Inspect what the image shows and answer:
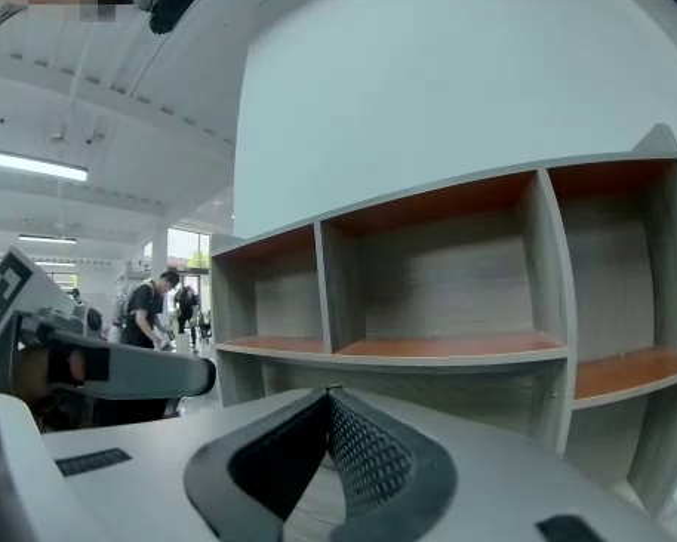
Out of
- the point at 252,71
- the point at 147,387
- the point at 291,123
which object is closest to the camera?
the point at 147,387

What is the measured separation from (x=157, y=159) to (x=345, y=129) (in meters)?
2.725

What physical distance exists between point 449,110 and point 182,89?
210.9 cm

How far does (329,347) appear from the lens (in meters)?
0.315

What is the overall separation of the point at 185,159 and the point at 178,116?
2.181ft

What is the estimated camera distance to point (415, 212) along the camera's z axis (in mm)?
333

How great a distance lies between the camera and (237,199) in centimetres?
65.3

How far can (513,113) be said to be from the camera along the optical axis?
12.16 inches

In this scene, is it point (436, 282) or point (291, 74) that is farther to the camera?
point (291, 74)

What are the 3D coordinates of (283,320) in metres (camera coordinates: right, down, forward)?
(-0.134, 0.122, 0.529)

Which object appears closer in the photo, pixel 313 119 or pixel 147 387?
pixel 147 387

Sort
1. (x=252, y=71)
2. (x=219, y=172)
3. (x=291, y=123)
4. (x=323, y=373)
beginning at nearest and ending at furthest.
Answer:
1. (x=323, y=373)
2. (x=291, y=123)
3. (x=252, y=71)
4. (x=219, y=172)

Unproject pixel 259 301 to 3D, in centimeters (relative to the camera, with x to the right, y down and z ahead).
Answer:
(-21.0, 8.1, 57.1)

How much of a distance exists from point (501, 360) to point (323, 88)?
2.378ft

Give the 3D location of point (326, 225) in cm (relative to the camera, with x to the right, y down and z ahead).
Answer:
(-1.9, -7.2, 34.7)

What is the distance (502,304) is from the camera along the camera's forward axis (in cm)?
31.6

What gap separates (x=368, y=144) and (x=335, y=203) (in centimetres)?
15.1

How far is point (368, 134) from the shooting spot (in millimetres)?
452

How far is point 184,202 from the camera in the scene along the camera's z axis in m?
2.835

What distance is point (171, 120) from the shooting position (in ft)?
4.897

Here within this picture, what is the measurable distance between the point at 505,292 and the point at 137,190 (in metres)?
3.906

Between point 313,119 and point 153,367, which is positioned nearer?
point 153,367

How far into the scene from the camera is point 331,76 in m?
0.516
